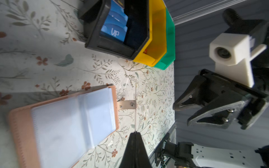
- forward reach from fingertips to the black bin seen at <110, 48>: 12.4 centimeters.
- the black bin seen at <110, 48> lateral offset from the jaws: Left 4.4 centimeters.
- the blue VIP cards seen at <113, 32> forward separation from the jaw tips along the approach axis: 16.7 centimeters.
